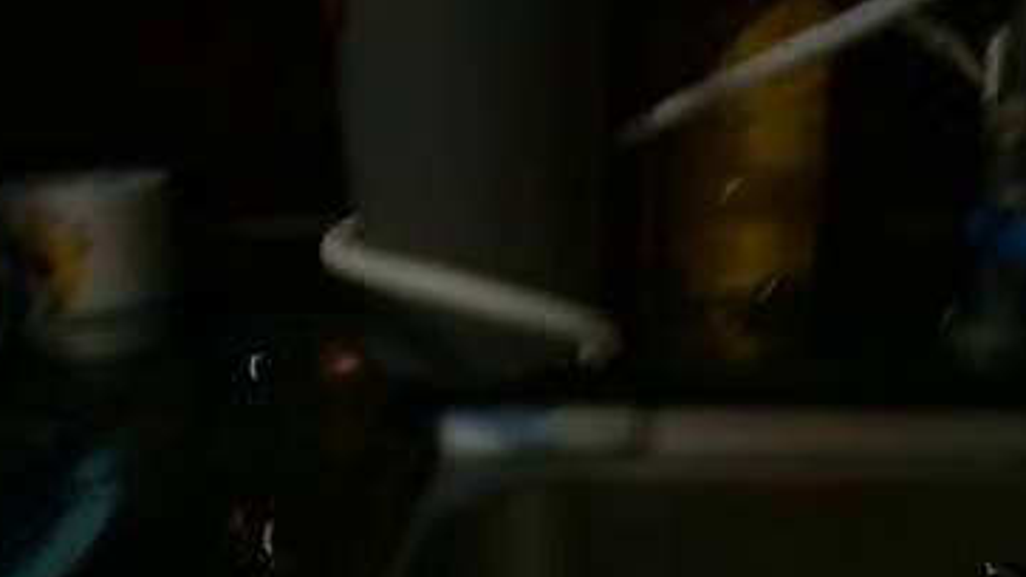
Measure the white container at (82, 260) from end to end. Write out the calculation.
True size ≈ 8.5 cm
Opposite edges: (79, 174), (87, 358)
Size in the image = √((87 - 79)² + (358 - 174)²) = 184 px
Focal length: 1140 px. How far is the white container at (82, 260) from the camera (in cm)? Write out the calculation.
Distance = focal length × true size / size in the image = 1140 × 8.5 / 184 = 52.7 cm
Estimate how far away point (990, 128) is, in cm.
49.1
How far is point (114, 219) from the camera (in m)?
0.524
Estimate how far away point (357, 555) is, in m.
0.374
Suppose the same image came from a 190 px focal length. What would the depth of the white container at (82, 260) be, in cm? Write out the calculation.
Distance = focal length × true size / size in the image = 190 × 8.5 / 184 = 8.8 cm
